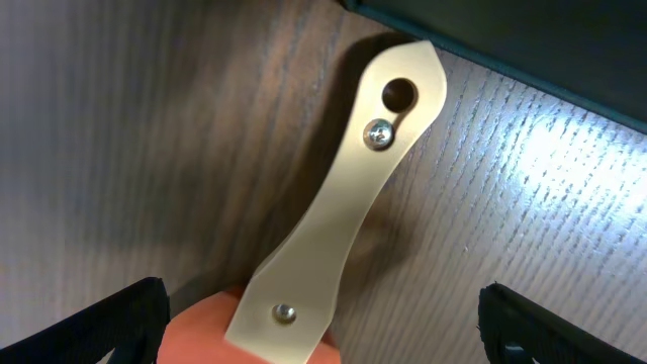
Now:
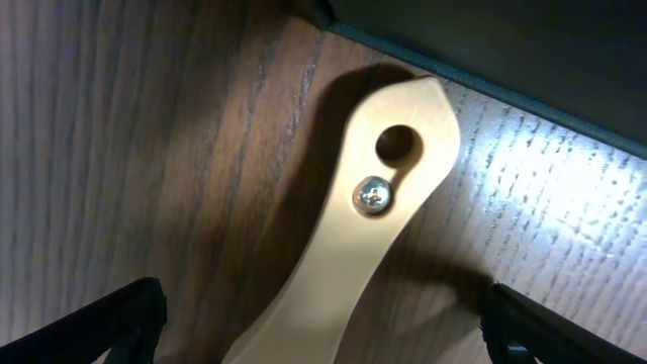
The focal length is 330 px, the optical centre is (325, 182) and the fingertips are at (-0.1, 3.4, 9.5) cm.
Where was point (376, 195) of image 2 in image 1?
[381, 134]
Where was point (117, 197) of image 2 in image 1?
[176, 138]
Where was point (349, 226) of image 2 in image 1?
[359, 158]
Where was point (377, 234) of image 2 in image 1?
[381, 164]
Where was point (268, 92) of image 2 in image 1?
[299, 54]
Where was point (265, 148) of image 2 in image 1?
[295, 99]
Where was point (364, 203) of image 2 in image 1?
[371, 140]
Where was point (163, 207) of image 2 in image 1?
[211, 147]
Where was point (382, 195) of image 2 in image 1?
[386, 134]
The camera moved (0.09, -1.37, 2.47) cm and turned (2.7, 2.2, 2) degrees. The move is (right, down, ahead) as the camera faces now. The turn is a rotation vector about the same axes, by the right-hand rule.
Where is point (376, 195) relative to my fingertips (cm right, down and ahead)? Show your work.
Match in image 1: (381, 134)
Lens distortion: small
With the camera's turn undone = (381, 134) rotated by (-2.7, -2.2, -2) degrees = (366, 148)
Shift in y = 148 - 195 = -47 px
Pixels from centre = 148 - 182 = -34 px
Depth = (focal length * move down - pixels from centre * move ahead) / shift = (330 * (-1.37) - (-34) * 2.47) / (-47) = (-452.1 - (-83.98)) / (-47) = -368.12 / (-47) = 7.8 cm
Right of the camera = (x - centre x) * depth / focal length = (376 - 325) * 7.8 / 330 = 1.2 cm
Down from the camera = (y - centre y) * depth / focal length = (195 - 182) * 7.8 / 330 = 0.3 cm
From the fingertips = (right, down, depth) - fingertips = (1.2, 0.3, 7.8) - (-0.1, 3.4, 9.5) = (1.3, -3.1, -1.7) cm
If I closed now, would that point be between the fingertips? no
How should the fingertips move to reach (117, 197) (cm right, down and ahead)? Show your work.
Match in image 1: (176, 138)
Lens distortion: small
With the camera's turn undone = (176, 138) rotated by (-2.7, -2.2, -2) degrees = (160, 159)
Shift in x = 160 - 117 = 43 px
Pixels from centre = 160 - 325 = -165 px
Depth = (focal length * move right - pixels from centre * move ahead) / shift = (330 * 0.09 - (-165) * 2.47) / 43 = (29.7 - (-407.55)) / 43 = 437.25 / 43 = 10.2 cm
Right of the camera = (x - centre x) * depth / focal length = (117 - 325) * 10.2 / 330 = -6.4 cm
Down from the camera = (y - centre y) * depth / focal length = (197 - 182) * 10.2 / 330 = 0.5 cm
From the fingertips = (right, down, depth) - fingertips = (-6.4, 0.5, 10.2) - (-0.1, 3.4, 9.5) = (-6.3, -2.9, 0.7) cm
If I closed now, would that point be between the fingertips? no
